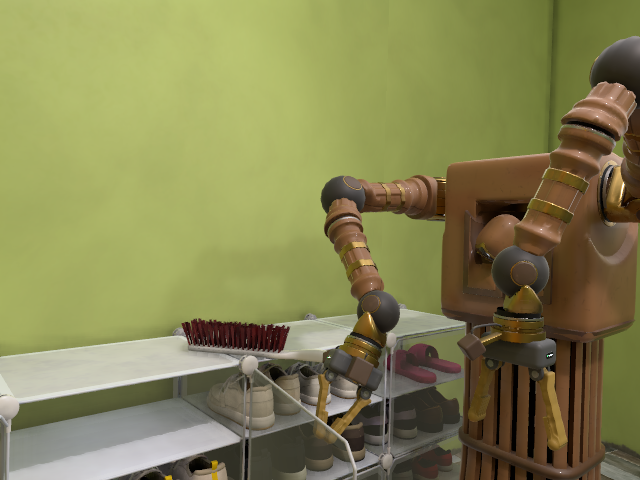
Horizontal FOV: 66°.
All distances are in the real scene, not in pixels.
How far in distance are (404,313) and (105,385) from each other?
3.551ft

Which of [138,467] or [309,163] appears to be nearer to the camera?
[138,467]

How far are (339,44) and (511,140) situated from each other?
110.8 centimetres

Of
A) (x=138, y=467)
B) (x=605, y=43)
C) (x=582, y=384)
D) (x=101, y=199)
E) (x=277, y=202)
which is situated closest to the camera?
(x=138, y=467)

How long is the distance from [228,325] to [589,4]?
2.36 metres

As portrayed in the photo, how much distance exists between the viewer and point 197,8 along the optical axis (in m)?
1.30

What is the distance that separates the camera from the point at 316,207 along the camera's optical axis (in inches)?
62.47

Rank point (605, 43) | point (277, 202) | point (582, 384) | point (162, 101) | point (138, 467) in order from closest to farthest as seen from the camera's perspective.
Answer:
1. point (138, 467)
2. point (582, 384)
3. point (162, 101)
4. point (277, 202)
5. point (605, 43)

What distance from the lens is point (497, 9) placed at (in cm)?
221.7

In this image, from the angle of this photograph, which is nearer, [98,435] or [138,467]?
[138,467]

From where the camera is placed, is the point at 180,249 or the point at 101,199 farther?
the point at 180,249

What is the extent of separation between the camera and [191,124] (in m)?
1.30

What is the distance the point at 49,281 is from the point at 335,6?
1185 mm

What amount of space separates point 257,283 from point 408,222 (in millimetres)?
697

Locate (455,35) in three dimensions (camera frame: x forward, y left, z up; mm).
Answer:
(2026, -553, 835)

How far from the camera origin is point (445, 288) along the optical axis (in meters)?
1.12

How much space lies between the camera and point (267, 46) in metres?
1.45

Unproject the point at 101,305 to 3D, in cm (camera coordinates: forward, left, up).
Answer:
(117.5, 51.8, -15.5)

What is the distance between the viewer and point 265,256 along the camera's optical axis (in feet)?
4.82

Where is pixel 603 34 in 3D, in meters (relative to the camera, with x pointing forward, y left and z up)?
(2.310, -1.320, 0.957)

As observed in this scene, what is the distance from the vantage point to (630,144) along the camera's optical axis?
0.76 meters

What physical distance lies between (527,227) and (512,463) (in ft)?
1.98

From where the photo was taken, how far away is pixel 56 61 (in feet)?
3.60
